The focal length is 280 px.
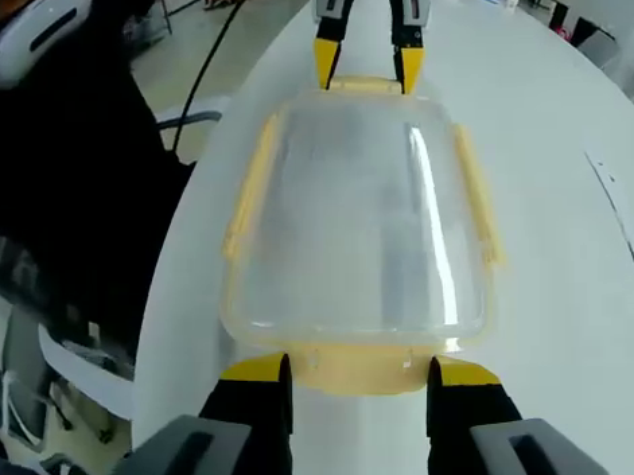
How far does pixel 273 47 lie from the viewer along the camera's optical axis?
19.59 inches

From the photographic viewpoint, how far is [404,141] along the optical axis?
0.255 meters

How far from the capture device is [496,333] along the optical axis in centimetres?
19.0

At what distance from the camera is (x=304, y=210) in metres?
0.238

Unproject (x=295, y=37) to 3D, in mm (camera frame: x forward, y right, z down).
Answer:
(528, -67, -453)

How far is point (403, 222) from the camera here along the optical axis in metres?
0.223

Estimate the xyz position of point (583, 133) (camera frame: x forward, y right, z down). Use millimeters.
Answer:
(320, 480, -197)

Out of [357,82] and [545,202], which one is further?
[545,202]

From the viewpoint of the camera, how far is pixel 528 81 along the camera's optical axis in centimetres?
40.9

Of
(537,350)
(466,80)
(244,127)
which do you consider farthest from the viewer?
(466,80)

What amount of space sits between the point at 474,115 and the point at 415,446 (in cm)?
41.1

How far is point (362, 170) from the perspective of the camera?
25.0cm

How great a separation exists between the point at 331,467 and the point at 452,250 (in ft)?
0.636

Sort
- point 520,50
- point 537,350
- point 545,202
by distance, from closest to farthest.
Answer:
point 537,350
point 545,202
point 520,50

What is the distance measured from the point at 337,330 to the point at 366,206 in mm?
105

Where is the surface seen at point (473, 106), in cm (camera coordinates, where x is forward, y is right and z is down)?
(34.9, 22.9, -20.1)

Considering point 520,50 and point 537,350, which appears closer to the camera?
point 537,350

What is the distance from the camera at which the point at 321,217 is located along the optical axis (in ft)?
0.766

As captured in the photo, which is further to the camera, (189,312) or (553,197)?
(553,197)

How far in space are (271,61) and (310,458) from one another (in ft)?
1.897

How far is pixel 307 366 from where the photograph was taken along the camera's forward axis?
11.6cm

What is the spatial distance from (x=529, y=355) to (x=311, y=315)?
0.187 metres

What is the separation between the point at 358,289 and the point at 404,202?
0.087m
